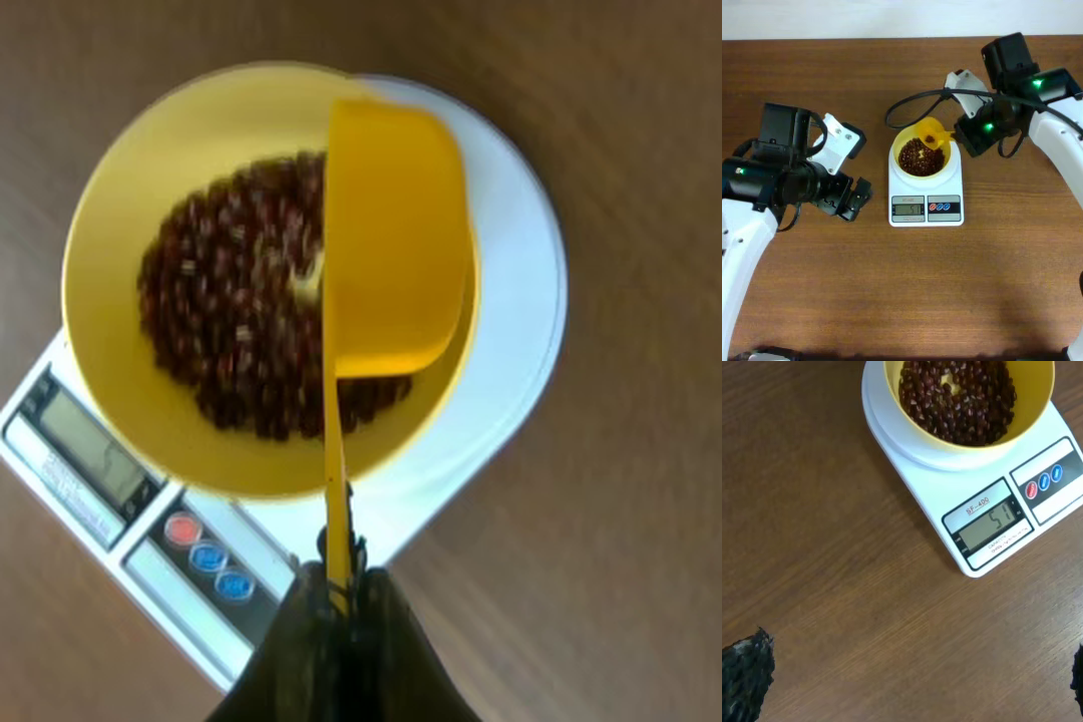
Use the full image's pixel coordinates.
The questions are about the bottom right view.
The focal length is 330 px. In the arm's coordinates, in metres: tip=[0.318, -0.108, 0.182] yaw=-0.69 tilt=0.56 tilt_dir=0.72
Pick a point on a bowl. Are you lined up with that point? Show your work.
Bowl: at (1034, 392)
Spot straight below the gripper: (904, 602)
Gap right in the image: about 0.093 m
Gap up in the image: about 0.162 m
Image right, in the arm's axes = (cos(yaw), sin(yaw)) = (cos(-0.69), sin(-0.69)) = (0.771, -0.637)
Image up, in the arm's axes = (-sin(yaw), cos(yaw)) = (0.637, 0.771)
Move = gap right * image right + gap up * image up = 0.093 * (0.771, -0.637) + 0.162 * (0.637, 0.771) = (0.175, 0.066) m
New position = tip + move = (0.318, -0.108) + (0.175, 0.066) = (0.493, -0.042) m
Distance to move = sqrt(0.175^2 + 0.066^2) = 0.187 m
Lined up (within 0.02 m)? 0.187 >= 0.02, so no
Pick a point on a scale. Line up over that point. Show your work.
Scale: at (1049, 435)
Spot straight below the gripper: (904, 602)
Gap right in the image: about 0.126 m
Gap up in the image: about 0.149 m
Image right, in the arm's axes = (cos(yaw), sin(yaw)) = (cos(-0.69), sin(-0.69)) = (0.771, -0.637)
Image up, in the arm's axes = (-sin(yaw), cos(yaw)) = (0.637, 0.771)
Move = gap right * image right + gap up * image up = 0.126 * (0.771, -0.637) + 0.149 * (0.637, 0.771) = (0.192, 0.035) m
New position = tip + move = (0.318, -0.108) + (0.192, 0.035) = (0.510, -0.073) m
Distance to move = sqrt(0.192^2 + 0.035^2) = 0.195 m
Lined up before moving (within 0.02 m)? 0.195 >= 0.02, so no
